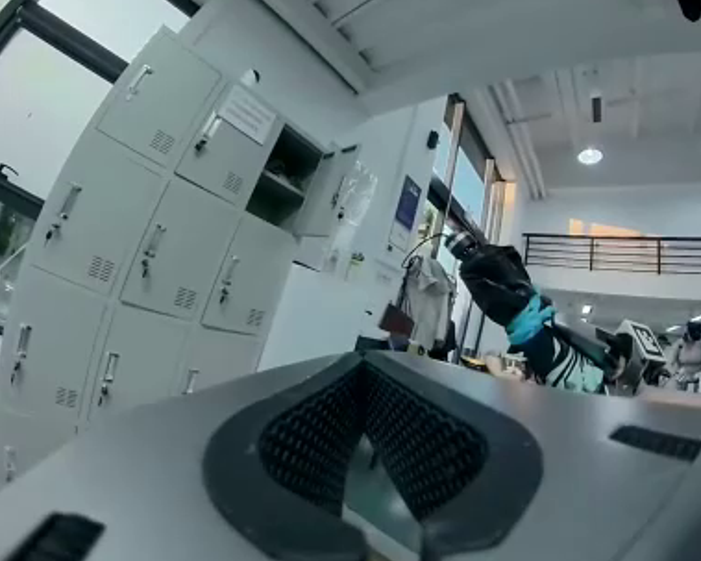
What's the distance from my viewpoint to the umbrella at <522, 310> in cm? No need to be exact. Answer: The camera sees the umbrella at <522, 310> at a depth of 33 cm.
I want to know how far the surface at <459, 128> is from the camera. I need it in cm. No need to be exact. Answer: From the lens, the surface at <459, 128> is about 383 cm away.
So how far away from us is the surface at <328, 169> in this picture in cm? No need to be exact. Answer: Seen from the camera, the surface at <328, 169> lies at a depth of 117 cm.
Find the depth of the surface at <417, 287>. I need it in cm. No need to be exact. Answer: The surface at <417, 287> appears at a camera distance of 279 cm.
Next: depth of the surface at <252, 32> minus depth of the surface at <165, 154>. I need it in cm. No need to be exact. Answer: The surface at <252, 32> sits deeper in the scene than the surface at <165, 154>, by 44 cm.
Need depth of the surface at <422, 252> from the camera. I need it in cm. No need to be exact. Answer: In this image, the depth of the surface at <422, 252> is roughly 318 cm.
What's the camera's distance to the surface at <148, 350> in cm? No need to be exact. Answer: Measured from the camera, the surface at <148, 350> is 85 cm away.
